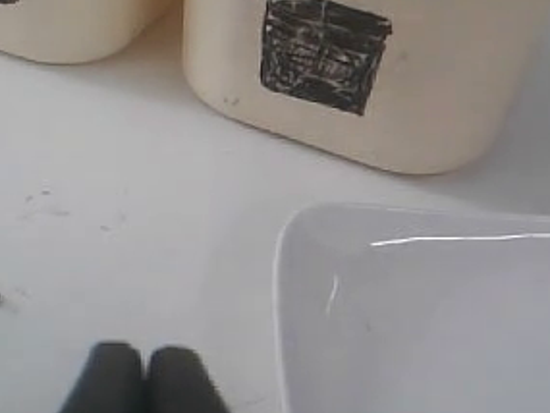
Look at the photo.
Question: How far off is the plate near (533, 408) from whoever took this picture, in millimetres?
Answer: approximately 349 mm

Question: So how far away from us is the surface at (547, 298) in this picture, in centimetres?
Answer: approximately 39.5 cm

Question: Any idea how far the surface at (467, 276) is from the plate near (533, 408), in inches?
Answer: approximately 2.6 in

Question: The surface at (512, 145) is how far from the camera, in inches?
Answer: approximately 18.9 in

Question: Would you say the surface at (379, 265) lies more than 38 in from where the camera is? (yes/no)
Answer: no

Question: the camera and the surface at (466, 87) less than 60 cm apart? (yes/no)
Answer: yes

